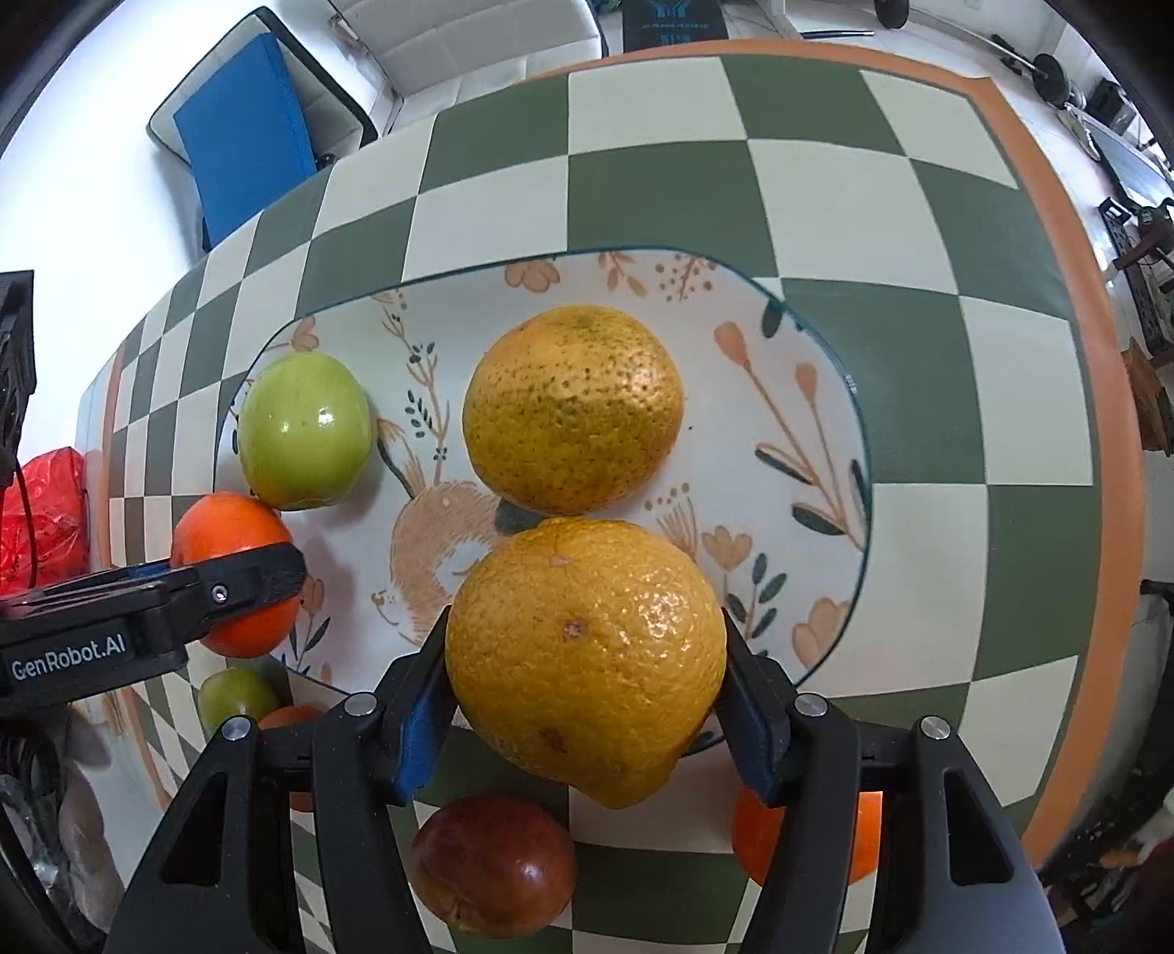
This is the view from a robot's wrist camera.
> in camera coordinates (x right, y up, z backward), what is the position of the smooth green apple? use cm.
[-9.0, 2.2, -12.7]
